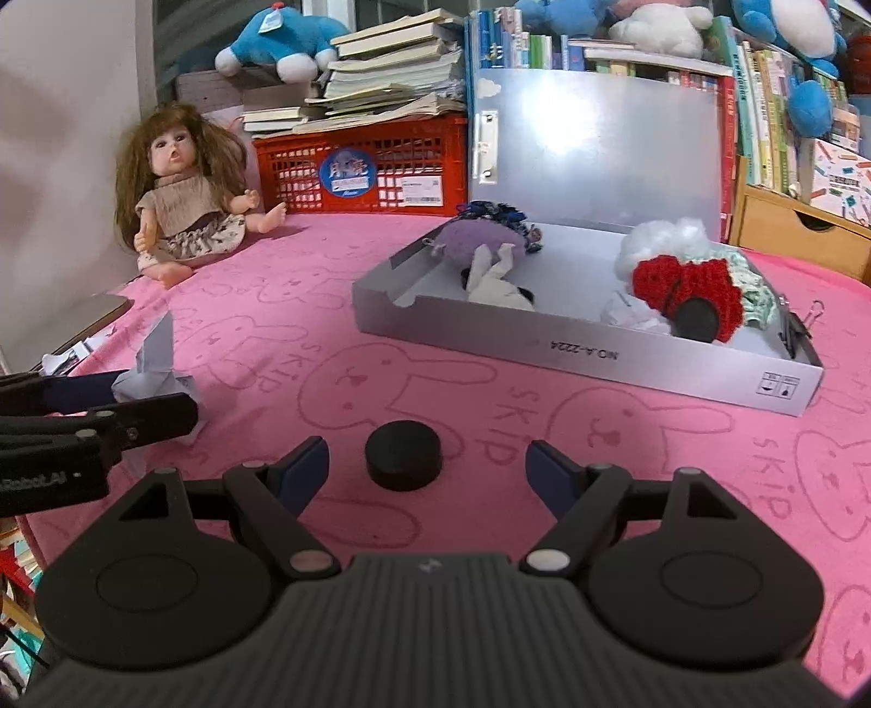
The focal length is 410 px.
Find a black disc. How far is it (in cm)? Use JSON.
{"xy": [695, 323], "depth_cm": 22.5}
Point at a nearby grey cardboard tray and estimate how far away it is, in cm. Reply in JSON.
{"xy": [588, 357], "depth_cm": 21.0}
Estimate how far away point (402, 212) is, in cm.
56.8
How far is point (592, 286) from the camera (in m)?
0.310
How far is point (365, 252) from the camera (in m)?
0.420
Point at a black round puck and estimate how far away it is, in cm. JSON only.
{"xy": [403, 455], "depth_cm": 16.6}
